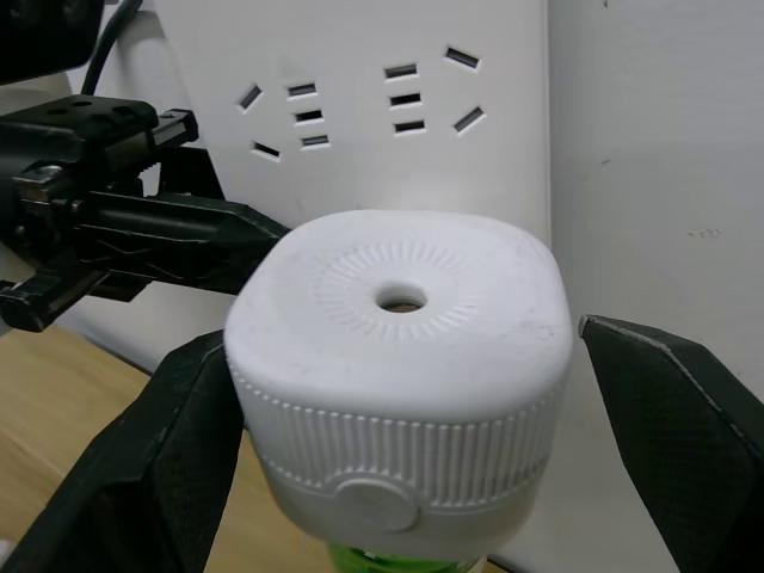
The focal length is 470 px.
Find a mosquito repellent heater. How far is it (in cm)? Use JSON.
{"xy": [400, 400], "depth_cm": 6.3}
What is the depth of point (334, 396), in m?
0.064
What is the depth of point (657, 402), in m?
0.074
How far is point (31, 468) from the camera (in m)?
0.396
